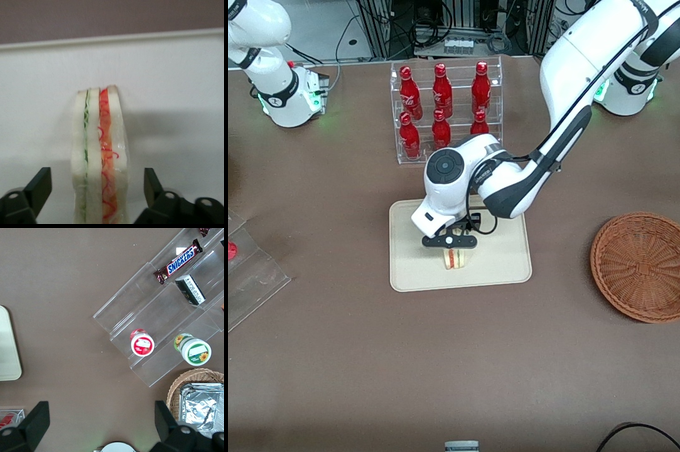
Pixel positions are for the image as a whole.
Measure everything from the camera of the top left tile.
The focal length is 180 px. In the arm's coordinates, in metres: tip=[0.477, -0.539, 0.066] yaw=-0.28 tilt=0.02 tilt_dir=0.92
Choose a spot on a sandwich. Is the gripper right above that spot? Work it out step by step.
Sandwich: pixel (99, 154)
Spot straight below the gripper: (98, 172)
Error right in the picture ≈ 0.001 m
Error up in the picture ≈ 0.020 m
Picture right, in the arm's axes = (cos(yaw), sin(yaw)) = (cos(-0.28), sin(-0.28)) = (0.961, -0.276)
Picture up, in the arm's axes = (-sin(yaw), cos(yaw)) = (0.276, 0.961)
Move = error right × picture right + error up × picture up = 0.001 × (0.961, -0.276) + 0.020 × (0.276, 0.961) = (0.006, 0.019) m
Goal = tip + move = (0.477, -0.539) + (0.006, 0.019) = (0.483, -0.520) m
Distance to move = √(0.006² + 0.019²) = 0.01992 m
Lined up (within 0.02 m)? 0.01992 < 0.02, so yes
